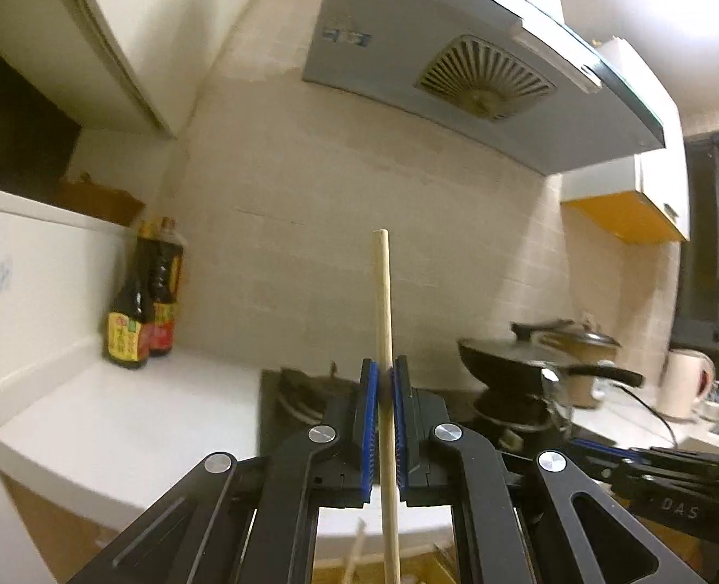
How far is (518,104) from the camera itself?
27.17 inches

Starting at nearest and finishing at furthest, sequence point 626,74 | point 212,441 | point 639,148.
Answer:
1. point 212,441
2. point 639,148
3. point 626,74

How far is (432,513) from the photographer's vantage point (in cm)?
31.3

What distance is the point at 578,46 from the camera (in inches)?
16.13

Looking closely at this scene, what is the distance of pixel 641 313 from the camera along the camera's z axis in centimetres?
106.1

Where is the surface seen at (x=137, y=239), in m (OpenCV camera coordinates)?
(-0.406, -0.093, 0.506)

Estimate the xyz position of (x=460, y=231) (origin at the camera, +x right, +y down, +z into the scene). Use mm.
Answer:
(291, -176, 931)

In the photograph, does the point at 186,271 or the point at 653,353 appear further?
the point at 653,353

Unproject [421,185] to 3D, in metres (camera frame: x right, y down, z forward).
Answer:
(0.169, -0.297, 0.889)

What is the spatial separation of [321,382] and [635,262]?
1442mm

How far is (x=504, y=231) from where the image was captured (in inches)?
38.29

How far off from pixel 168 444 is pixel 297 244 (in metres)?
0.576

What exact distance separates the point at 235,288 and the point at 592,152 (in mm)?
1069

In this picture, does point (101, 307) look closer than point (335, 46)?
Yes

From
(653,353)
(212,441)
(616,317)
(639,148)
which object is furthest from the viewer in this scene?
(616,317)

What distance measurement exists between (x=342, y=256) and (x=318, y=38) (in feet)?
1.792

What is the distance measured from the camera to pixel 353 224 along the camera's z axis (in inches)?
33.37

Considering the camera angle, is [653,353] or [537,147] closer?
[537,147]

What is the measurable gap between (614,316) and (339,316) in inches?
48.55

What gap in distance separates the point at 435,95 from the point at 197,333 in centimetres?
87.7

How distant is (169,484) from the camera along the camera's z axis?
26.1cm

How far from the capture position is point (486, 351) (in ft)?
2.121

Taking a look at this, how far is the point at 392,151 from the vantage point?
2.820 feet
